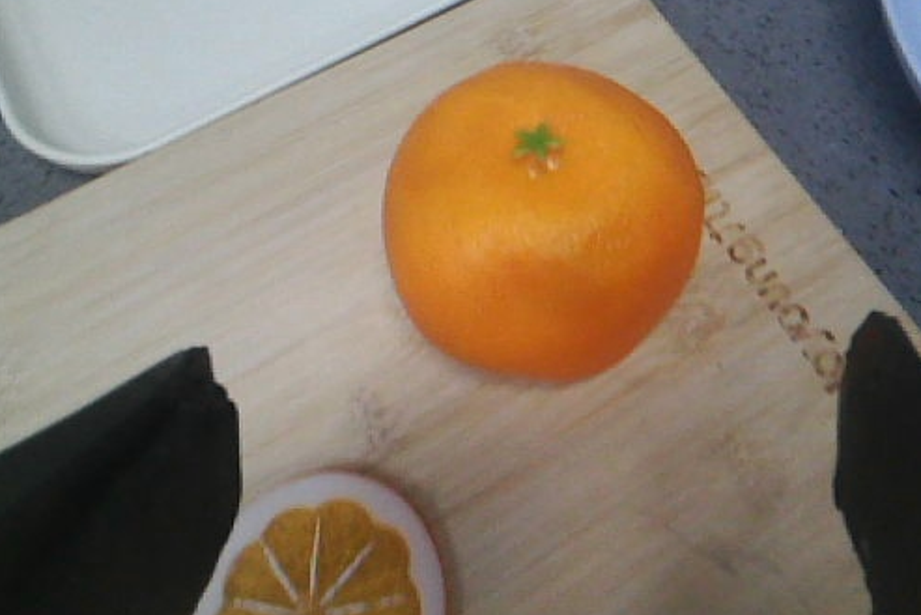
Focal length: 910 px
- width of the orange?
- 72 millimeters.
